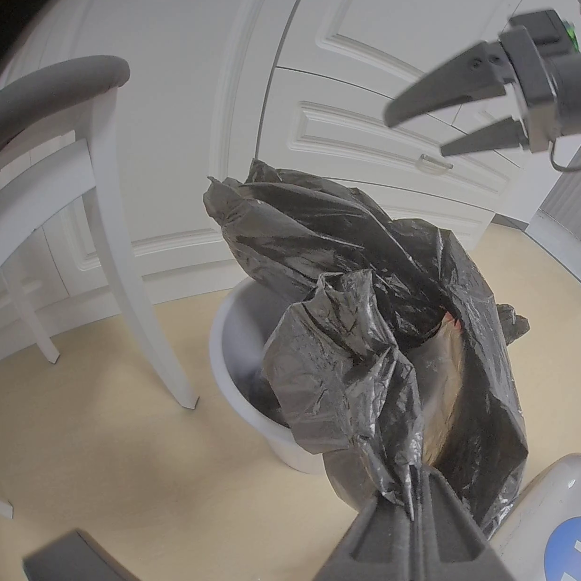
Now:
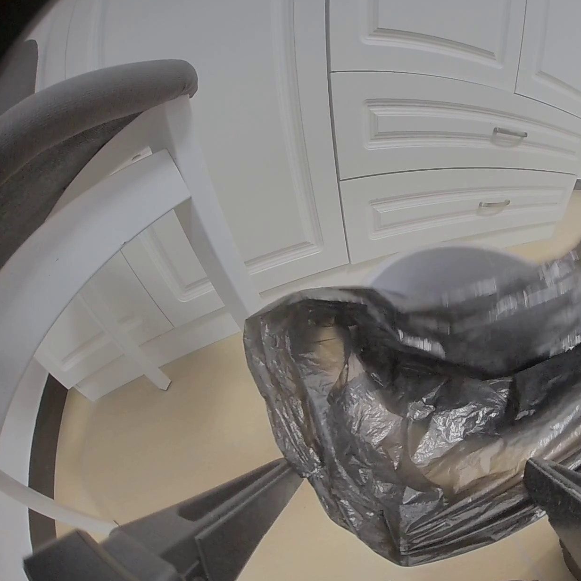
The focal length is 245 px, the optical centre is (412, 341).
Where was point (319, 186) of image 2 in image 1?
[234, 175]
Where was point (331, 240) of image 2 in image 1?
hidden
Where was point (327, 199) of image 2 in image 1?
hidden
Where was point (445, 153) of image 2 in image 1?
[367, 167]
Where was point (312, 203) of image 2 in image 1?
hidden
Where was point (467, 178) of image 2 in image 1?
[384, 195]
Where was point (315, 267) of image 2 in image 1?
[215, 255]
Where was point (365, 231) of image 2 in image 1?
hidden
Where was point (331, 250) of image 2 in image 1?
hidden
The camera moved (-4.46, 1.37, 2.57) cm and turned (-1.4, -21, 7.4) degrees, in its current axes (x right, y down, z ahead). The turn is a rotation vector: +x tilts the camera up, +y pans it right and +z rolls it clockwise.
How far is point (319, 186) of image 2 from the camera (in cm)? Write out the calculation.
Match in image 1: (234, 175)
Lens distortion: too large to triangulate
Depth by eye ≈ 36.4 cm
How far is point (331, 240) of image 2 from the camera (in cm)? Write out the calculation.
Match in image 1: hidden, so can't triangulate
Depth by eye ≈ 45.2 cm
